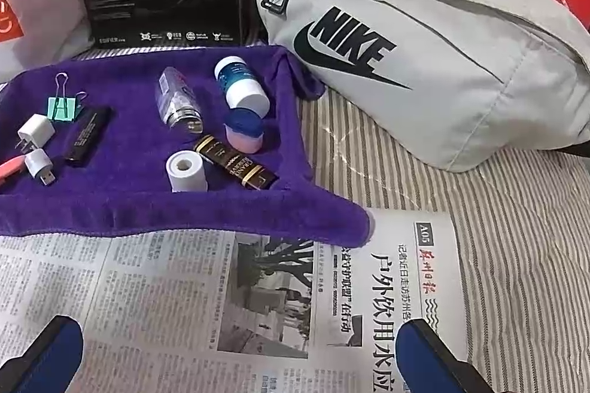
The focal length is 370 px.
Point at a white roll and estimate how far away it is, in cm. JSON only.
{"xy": [184, 167], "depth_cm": 28.5}
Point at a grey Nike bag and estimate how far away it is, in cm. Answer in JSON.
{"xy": [419, 21], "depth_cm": 24.7}
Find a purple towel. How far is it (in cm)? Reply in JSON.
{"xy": [120, 194], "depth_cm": 25.7}
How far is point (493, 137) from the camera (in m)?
0.254
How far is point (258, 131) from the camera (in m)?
0.297
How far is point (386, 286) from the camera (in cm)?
24.3
